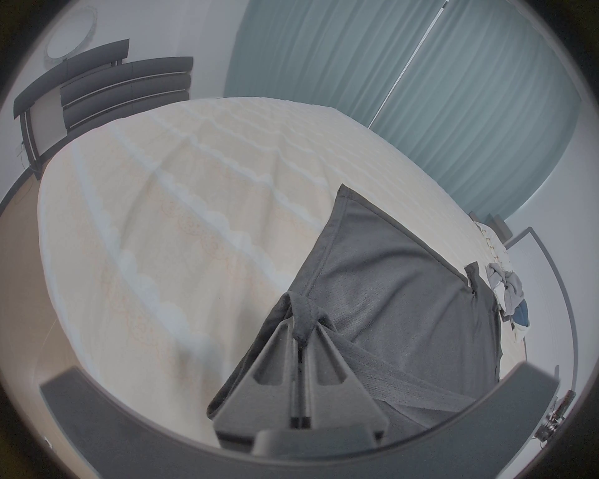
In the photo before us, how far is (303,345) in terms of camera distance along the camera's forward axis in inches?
2.76

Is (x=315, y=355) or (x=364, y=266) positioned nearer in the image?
(x=315, y=355)

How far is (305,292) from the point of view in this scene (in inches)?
4.82

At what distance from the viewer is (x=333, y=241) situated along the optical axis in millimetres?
166

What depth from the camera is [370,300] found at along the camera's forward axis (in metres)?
0.132

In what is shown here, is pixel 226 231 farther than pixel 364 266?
No

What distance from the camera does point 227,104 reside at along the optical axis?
1.016 ft

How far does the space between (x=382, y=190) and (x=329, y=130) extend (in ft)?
0.974

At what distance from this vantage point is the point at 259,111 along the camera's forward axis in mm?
348

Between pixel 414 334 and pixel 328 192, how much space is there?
7.98 inches

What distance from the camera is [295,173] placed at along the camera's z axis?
0.717ft

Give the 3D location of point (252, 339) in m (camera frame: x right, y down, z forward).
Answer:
(-0.029, 0.064, 0.092)

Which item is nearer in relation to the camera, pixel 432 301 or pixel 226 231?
pixel 226 231

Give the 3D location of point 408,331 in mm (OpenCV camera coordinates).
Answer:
(110, 91, 129)

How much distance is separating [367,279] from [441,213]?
0.526m

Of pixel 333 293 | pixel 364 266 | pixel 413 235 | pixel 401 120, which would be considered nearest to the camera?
pixel 333 293

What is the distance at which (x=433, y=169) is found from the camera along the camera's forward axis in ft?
3.550

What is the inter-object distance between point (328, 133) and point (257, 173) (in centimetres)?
37.4

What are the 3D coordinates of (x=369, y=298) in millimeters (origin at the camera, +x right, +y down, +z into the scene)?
(64, 53, 133)

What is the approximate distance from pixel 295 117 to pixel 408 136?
120.5cm

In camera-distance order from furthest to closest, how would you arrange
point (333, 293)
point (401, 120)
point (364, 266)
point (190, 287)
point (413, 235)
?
point (401, 120), point (413, 235), point (364, 266), point (333, 293), point (190, 287)

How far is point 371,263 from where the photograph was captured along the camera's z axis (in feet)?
0.528

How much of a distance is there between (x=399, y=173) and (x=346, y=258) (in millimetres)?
491
